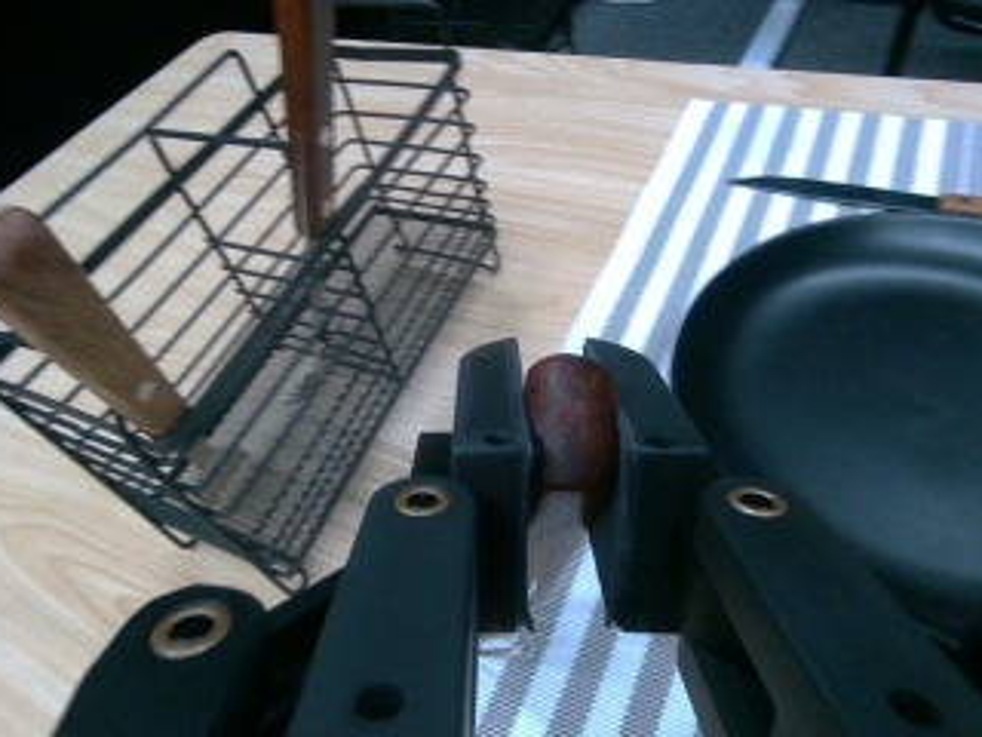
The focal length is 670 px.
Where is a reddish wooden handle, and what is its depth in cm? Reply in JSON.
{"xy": [13, 265], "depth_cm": 11.1}
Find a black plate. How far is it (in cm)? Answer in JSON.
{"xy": [906, 345], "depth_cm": 29.2}
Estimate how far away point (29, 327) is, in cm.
12.0
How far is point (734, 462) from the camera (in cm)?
26.5
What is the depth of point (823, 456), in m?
0.268
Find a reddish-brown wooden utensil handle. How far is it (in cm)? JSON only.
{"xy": [302, 47], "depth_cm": 16.9}
